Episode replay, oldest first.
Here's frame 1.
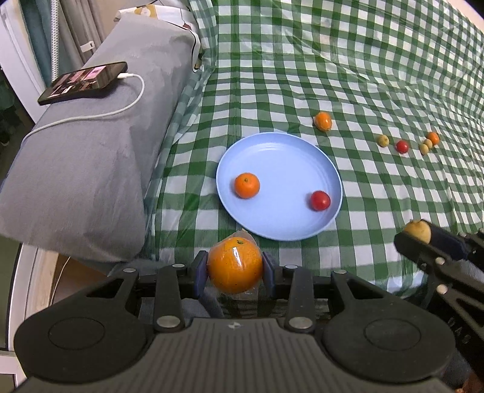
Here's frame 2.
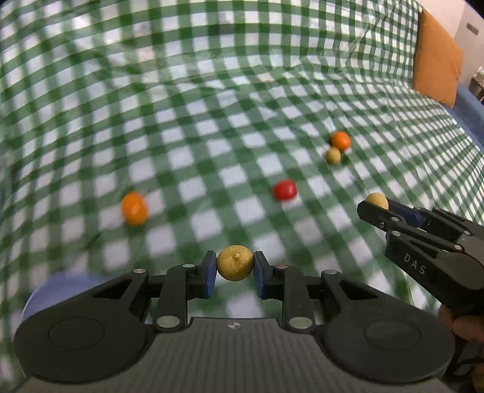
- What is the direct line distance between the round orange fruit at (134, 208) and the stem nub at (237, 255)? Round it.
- approximately 18 cm
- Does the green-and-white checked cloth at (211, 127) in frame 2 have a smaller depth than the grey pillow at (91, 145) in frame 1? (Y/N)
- N
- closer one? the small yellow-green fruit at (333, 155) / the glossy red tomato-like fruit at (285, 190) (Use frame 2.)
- the glossy red tomato-like fruit
